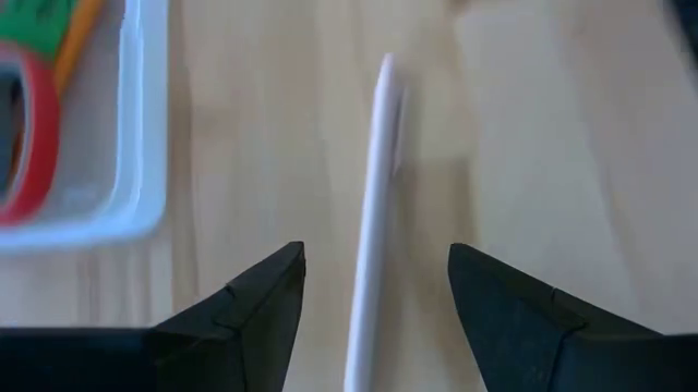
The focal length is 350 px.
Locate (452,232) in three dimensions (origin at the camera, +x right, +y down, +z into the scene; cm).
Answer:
(3.7, 1.2, 13.1)

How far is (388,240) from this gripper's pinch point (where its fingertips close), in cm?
2.4

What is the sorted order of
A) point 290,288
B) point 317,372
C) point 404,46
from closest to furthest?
1. point 290,288
2. point 317,372
3. point 404,46

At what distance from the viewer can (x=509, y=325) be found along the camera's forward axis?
74 millimetres

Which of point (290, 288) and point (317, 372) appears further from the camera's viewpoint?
point (317, 372)

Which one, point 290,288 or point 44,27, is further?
point 44,27

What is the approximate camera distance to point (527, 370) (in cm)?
6.9

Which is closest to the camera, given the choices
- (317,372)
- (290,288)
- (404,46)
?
(290,288)

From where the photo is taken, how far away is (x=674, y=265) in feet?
0.408

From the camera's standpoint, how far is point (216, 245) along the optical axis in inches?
5.36

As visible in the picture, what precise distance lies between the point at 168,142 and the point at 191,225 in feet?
0.121

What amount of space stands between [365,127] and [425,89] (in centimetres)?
2.9

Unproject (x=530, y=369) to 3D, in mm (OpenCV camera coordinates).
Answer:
(35, 33, 68)

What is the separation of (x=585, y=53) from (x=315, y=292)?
5.60 inches

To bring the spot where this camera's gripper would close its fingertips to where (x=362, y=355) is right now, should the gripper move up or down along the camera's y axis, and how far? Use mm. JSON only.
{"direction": "down", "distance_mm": 36}

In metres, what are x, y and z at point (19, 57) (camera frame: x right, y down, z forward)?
(-0.127, -0.054, 0.134)

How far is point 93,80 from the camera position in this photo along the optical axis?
15.1 cm

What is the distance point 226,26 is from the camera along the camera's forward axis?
0.500 ft

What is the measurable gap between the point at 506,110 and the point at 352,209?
0.072 meters

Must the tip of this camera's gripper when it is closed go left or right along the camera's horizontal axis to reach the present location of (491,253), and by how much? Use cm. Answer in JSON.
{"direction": "right", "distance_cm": 4.1}

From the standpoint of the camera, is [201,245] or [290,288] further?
[201,245]

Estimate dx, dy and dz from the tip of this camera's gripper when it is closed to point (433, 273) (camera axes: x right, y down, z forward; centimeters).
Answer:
(2.0, 0.8, 2.0)

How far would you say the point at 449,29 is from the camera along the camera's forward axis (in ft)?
0.479

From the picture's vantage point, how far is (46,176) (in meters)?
0.129

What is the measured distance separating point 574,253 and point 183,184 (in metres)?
0.151

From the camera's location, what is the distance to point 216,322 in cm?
5.9
